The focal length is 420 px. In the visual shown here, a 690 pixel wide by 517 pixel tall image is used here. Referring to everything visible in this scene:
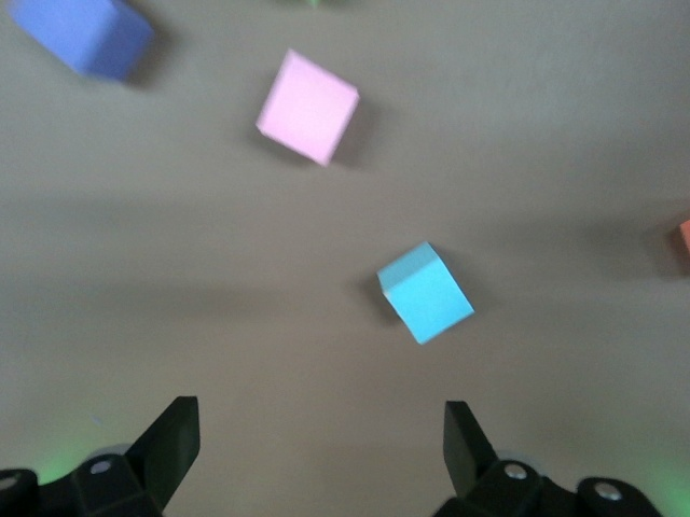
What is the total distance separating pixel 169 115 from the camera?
0.380 m

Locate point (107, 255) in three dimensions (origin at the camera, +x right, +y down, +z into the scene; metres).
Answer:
(-0.243, -0.007, 0.419)

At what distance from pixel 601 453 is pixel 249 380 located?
41.9 centimetres

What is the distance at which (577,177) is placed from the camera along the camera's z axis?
0.397 metres

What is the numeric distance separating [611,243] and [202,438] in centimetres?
49.3

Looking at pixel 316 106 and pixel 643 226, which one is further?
pixel 643 226

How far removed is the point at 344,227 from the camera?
41.1 cm

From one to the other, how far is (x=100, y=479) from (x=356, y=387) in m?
0.379

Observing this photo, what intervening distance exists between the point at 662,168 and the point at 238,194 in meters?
0.406

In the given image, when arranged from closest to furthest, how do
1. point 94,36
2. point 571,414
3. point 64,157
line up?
1. point 94,36
2. point 64,157
3. point 571,414

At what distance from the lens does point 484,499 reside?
91 mm

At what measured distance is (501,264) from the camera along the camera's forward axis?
0.422 meters

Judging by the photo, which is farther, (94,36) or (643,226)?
(643,226)

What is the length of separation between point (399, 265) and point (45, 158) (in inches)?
13.78

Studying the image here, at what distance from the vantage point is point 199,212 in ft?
1.333

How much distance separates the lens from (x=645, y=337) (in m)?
0.446

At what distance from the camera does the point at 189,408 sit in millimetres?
141

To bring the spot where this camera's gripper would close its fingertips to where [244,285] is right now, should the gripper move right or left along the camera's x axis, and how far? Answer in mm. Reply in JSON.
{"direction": "left", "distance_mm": 96}

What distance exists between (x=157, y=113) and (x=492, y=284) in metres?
0.362

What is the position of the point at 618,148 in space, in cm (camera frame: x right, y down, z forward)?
(25.4, -10.8, 39.0)

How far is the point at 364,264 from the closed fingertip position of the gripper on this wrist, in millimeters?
266

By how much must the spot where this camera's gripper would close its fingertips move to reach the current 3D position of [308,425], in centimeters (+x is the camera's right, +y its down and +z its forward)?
(-3.5, 12.4, 31.2)

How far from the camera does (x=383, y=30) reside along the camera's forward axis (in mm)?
361

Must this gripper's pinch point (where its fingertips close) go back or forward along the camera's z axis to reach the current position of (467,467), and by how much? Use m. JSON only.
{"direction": "back", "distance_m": 0.044}

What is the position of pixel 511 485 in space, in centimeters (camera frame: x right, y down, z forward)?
(3.9, 5.3, 10.0)

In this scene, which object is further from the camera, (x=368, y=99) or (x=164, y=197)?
(x=164, y=197)

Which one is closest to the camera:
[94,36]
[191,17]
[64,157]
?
[94,36]
